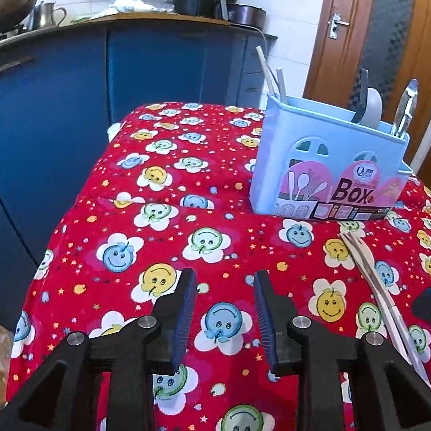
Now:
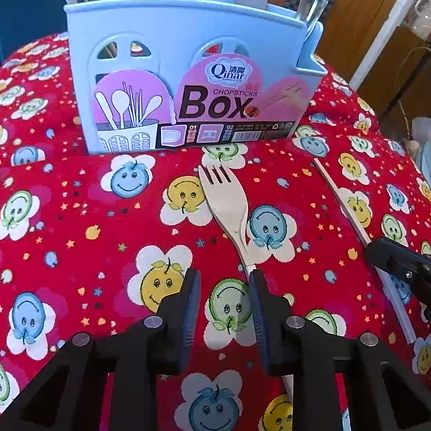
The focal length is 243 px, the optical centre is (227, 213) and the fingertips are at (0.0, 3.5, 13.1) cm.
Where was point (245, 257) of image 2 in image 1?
[376, 289]
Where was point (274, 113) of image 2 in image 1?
[381, 201]
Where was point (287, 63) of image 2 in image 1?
[394, 168]
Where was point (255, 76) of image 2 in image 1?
[377, 175]
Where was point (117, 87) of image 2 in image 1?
[304, 171]
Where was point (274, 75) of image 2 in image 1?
[387, 175]
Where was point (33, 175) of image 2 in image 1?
[216, 219]
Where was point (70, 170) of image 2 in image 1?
[250, 221]
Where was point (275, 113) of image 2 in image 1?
[381, 201]
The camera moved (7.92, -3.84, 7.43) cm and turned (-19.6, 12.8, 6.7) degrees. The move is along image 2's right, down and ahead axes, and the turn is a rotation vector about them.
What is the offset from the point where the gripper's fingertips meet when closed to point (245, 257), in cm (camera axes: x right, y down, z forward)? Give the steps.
Same point in image 1: (376, 289)
Lens distortion: too large to triangulate
Estimated depth ≈ 13.6 cm
Right of the camera = (x - centre x) * depth / focal length = (245 - 227) * 13.6 / 243 = 1.0 cm
Down from the camera = (y - centre y) * depth / focal length = (257 - 213) * 13.6 / 243 = 2.5 cm
Offset = (right, down, depth) - fingertips = (1.0, 2.5, 13.6) - (0.0, 3.5, 13.1) = (1.0, -1.0, 0.5) cm
Between the fingers? maybe
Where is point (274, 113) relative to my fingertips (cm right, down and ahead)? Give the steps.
Same point in image 1: (381, 201)
Lens distortion: too large to triangulate
Estimated depth ≈ 18.2 cm
Right of the camera ≈ 3.8 cm
Down from the camera ≈ -8.0 cm
Offset = (right, down, depth) - fingertips = (3.8, -8.0, 18.2) - (0.0, 3.5, 13.1) = (3.8, -11.5, 5.1) cm
Between the fingers? no
